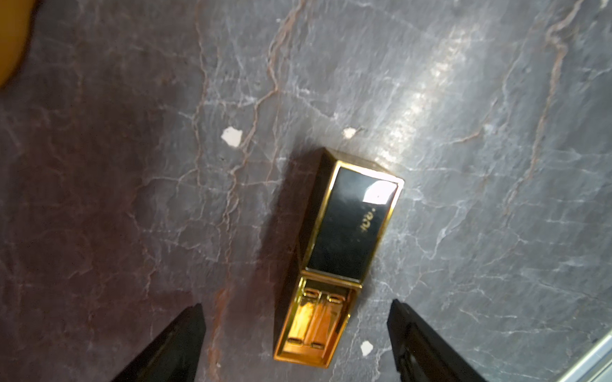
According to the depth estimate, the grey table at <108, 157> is 8.4 cm from the camera.
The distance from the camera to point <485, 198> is 10.4 cm.
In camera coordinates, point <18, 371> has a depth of 11.1 cm.
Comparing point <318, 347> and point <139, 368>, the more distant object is point <318, 347>.
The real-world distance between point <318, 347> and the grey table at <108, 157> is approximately 10.4 cm.
